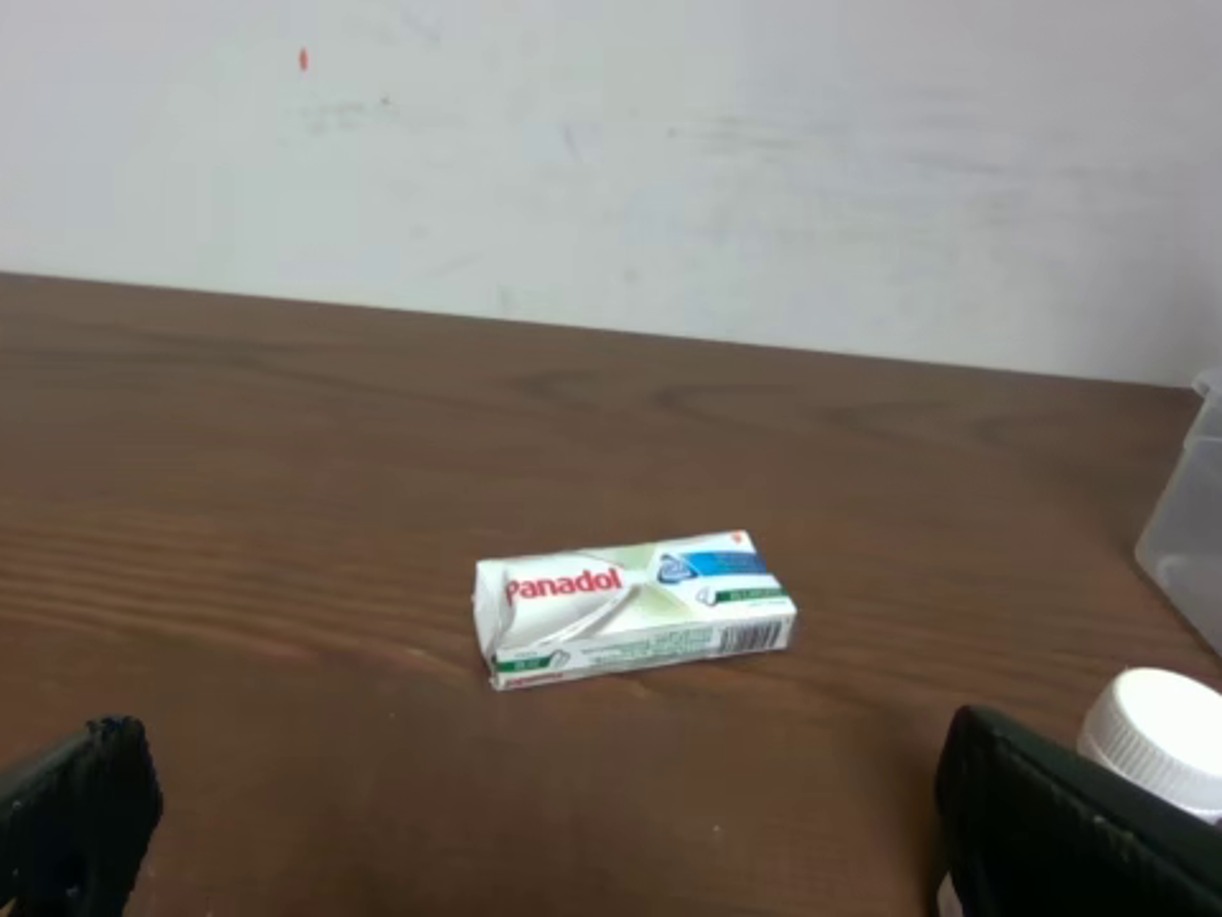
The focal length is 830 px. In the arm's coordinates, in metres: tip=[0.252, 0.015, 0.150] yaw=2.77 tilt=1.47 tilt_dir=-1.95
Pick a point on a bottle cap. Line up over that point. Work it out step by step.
Bottle cap: pixel (1169, 734)
Going straight down, the gripper lands: below the picture
Gap right in the picture: about 0.143 m
Gap up in the picture: about 0.056 m
Picture right, in the arm's axes = (cos(yaw), sin(yaw)) = (cos(2.77), sin(2.77)) = (-0.932, 0.363)
Picture up, in the arm's axes = (-sin(yaw), cos(yaw)) = (-0.363, -0.932)
Move = gap right * picture right + gap up * picture up = 0.143 * (-0.932, 0.363) + 0.056 * (-0.363, -0.932) = (-0.154, 0.000) m
New position = tip + move = (0.252, 0.015) + (-0.154, 0.000) = (0.098, 0.015) m
Distance to move = sqrt((-0.154)^2 + 0.000^2) = 0.154 m
Already lined up (within 0.02 m)? 0.154 >= 0.02, so no
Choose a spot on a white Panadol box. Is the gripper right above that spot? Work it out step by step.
White Panadol box: pixel (604, 610)
Going straight down, the gripper lands: below the picture
Gap right in the picture: about 0.042 m
Gap up in the picture: about 0.176 m
Picture right, in the arm's axes = (cos(yaw), sin(yaw)) = (cos(2.77), sin(2.77)) = (-0.932, 0.363)
Picture up, in the arm's axes = (-sin(yaw), cos(yaw)) = (-0.363, -0.932)
Move = gap right * picture right + gap up * picture up = 0.042 * (-0.932, 0.363) + 0.176 * (-0.363, -0.932) = (-0.103, -0.149) m
New position = tip + move = (0.252, 0.015) + (-0.103, -0.149) = (0.149, -0.134) m
Distance to move = sqrt((-0.103)^2 + (-0.149)^2) = 0.181 m
Lined up (within 0.02 m)? 0.181 >= 0.02, so no
